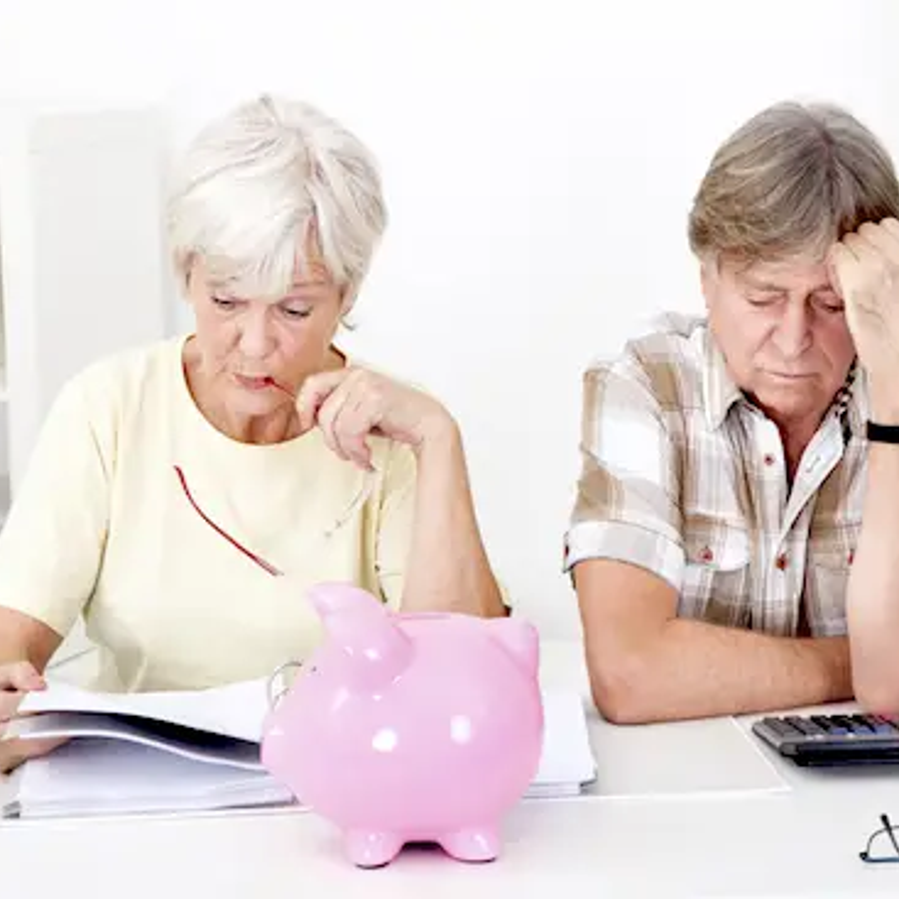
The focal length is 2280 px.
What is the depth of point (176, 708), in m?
1.870
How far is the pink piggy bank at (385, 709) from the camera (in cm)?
169.1
